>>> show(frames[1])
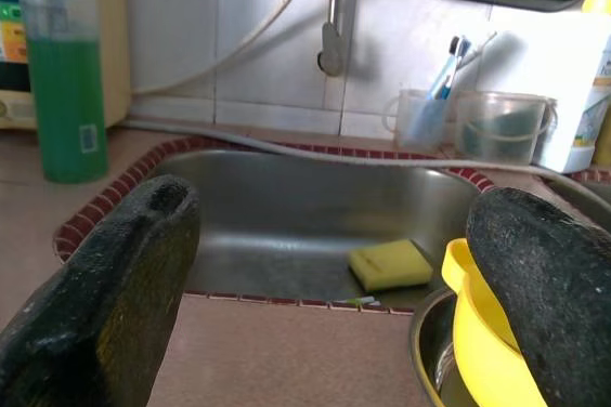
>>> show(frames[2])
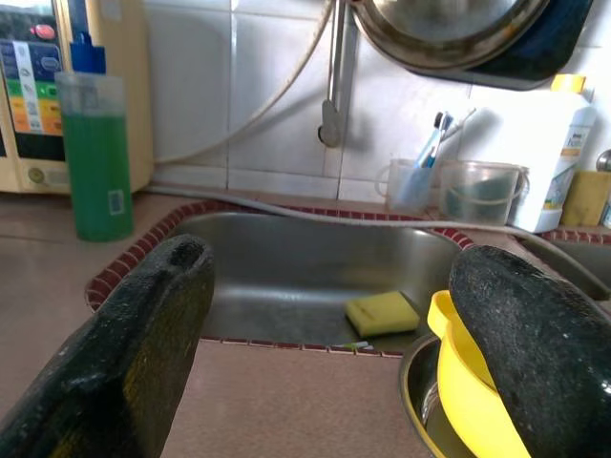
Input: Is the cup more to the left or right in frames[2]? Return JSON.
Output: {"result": "right"}
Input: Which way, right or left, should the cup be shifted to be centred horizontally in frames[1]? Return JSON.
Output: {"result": "left"}
